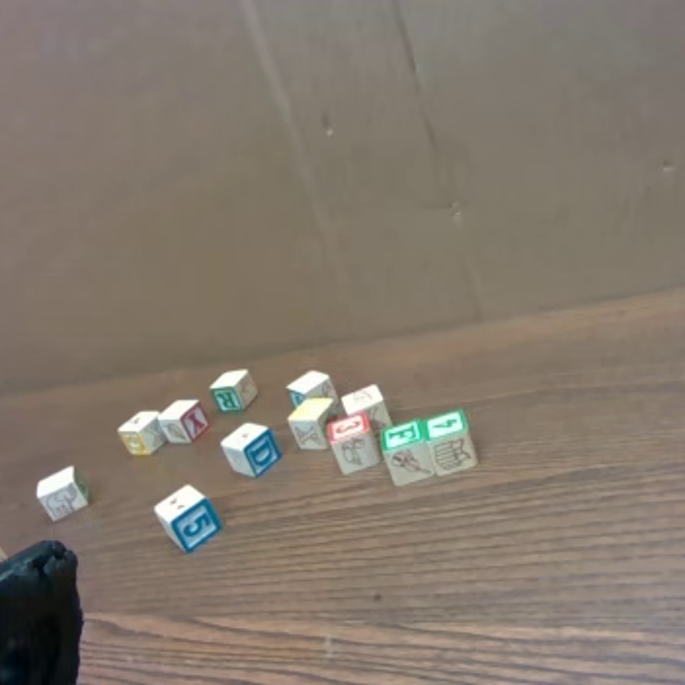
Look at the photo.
the pale cube @ <350, 434> from gripper fingertips: 37.4 cm
the blue-edged cube @ <186, 514> approach depth from the fingertips: 27.9 cm
L/R offset from the fingertips to the blue-edged cube @ <186, 514>: left 15.7 cm
forward distance from the jaw tips along the tool axis to the whitish cube @ <406, 455>: 29.2 cm
